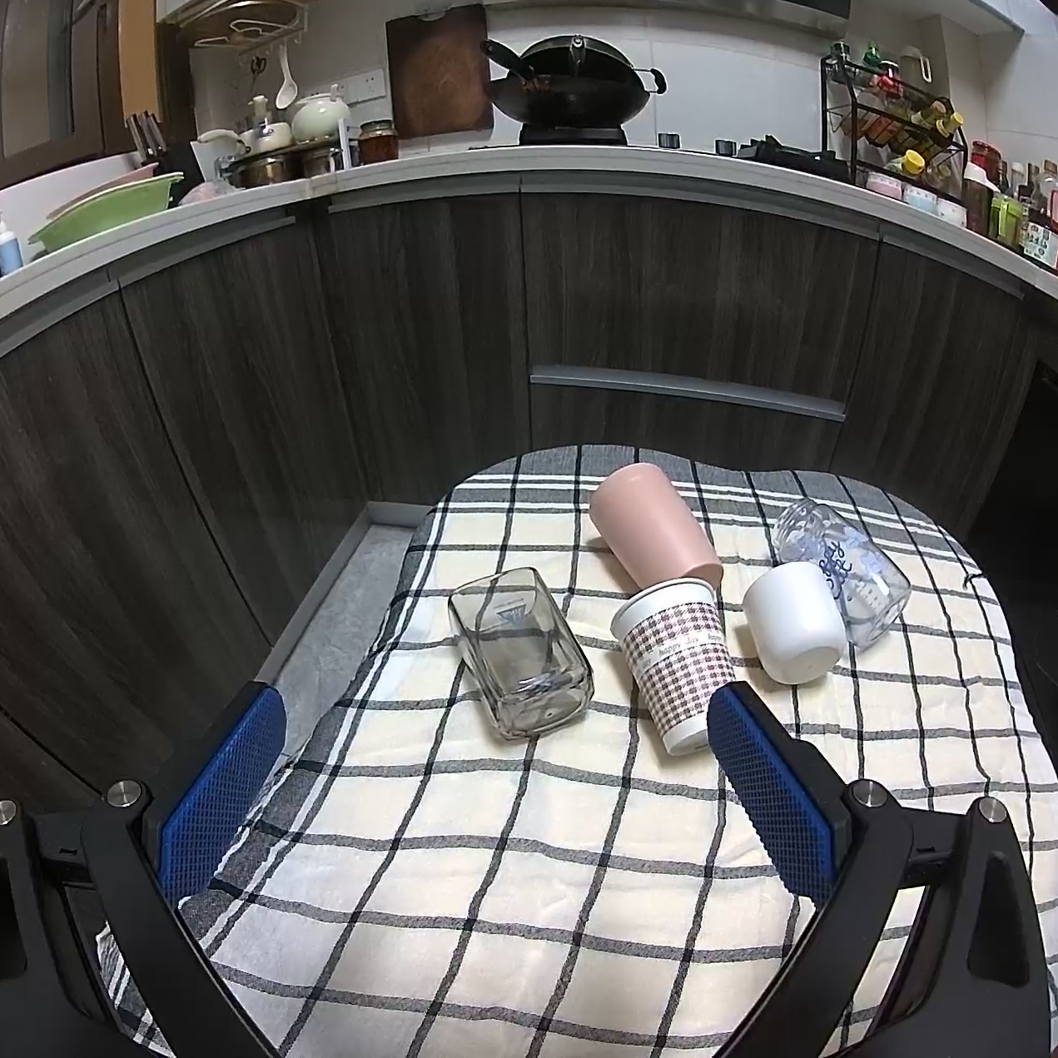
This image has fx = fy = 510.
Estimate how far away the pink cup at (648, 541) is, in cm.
39.1
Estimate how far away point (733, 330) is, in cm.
73.5
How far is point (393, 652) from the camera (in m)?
0.362
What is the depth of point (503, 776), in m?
0.285
